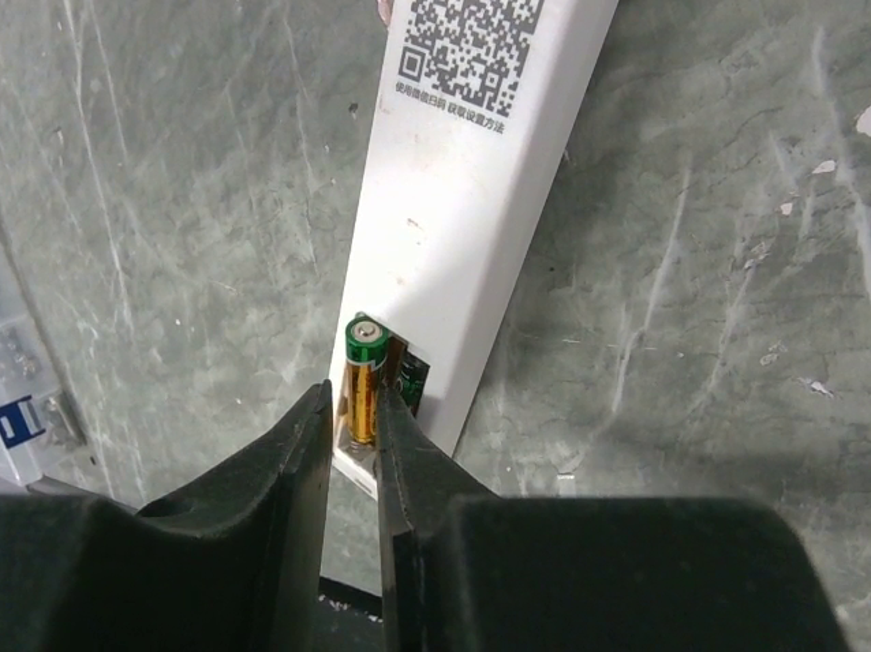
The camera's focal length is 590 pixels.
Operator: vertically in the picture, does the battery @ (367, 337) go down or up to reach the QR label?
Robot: up
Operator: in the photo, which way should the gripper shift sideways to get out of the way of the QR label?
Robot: left
